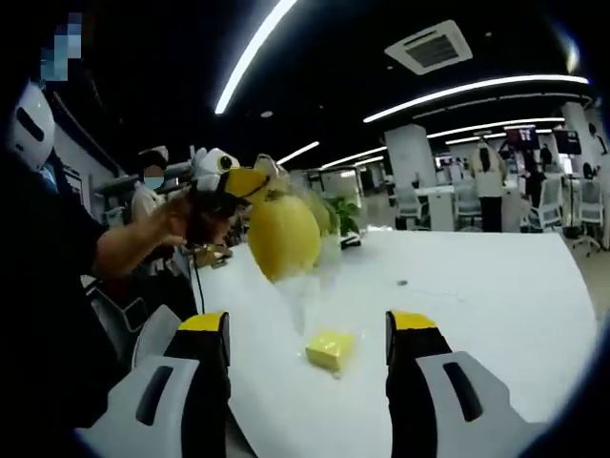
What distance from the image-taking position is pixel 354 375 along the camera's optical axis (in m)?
0.298

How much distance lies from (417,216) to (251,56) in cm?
323.2

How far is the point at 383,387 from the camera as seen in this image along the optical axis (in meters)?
0.248

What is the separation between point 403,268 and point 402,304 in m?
0.240

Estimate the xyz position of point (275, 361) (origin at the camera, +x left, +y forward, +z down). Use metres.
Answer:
(0.070, 0.380, 0.307)

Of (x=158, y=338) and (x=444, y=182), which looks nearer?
(x=158, y=338)

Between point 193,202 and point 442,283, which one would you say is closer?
point 193,202

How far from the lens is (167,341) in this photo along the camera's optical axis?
338 millimetres

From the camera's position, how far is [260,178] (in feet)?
0.621

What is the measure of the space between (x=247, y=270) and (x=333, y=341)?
0.818 metres

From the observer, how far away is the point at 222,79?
1.972m

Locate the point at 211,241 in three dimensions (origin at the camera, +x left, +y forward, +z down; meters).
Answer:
(0.138, 0.267, 0.023)

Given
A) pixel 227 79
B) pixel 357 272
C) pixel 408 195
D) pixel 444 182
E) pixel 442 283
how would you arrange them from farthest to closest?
pixel 444 182
pixel 408 195
pixel 227 79
pixel 357 272
pixel 442 283

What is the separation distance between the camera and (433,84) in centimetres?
246.6

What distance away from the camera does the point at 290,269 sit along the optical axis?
15.1 cm

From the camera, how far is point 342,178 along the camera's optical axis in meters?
5.643

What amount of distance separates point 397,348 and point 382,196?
6.002 m

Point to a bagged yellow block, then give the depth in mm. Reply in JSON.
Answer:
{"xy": [330, 350], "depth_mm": 340}
